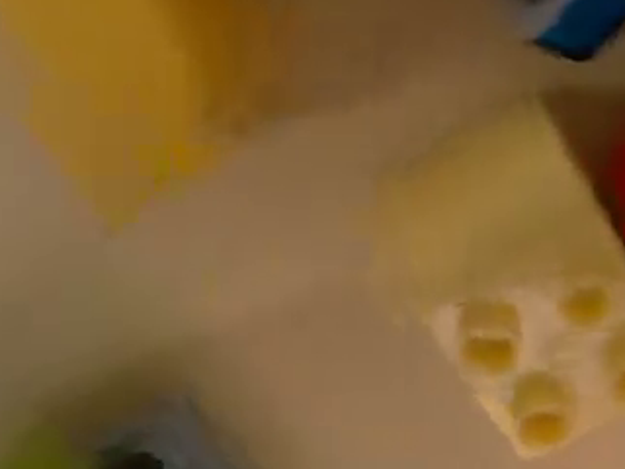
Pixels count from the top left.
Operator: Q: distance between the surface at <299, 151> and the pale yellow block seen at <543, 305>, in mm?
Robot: 48 mm
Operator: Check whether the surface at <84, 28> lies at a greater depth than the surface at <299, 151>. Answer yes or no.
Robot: no
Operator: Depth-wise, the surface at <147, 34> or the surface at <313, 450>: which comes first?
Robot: the surface at <147, 34>
